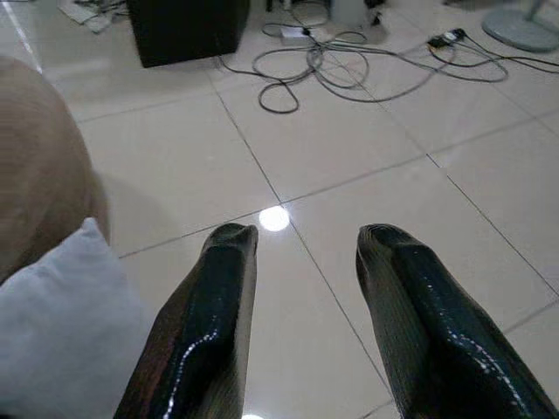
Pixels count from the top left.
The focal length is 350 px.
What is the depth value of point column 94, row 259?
506 mm
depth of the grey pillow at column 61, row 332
469 mm
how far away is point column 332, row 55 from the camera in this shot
1443 mm
